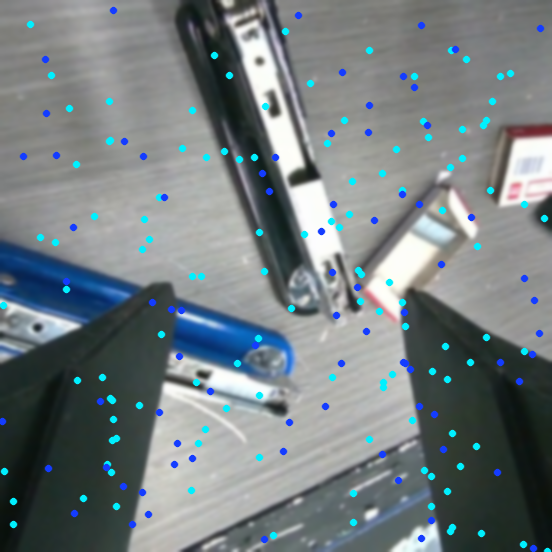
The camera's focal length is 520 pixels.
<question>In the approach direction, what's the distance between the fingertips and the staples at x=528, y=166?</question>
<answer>About 5.3 inches</answer>
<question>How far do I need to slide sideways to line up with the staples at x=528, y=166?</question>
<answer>5.3 inches right</answer>
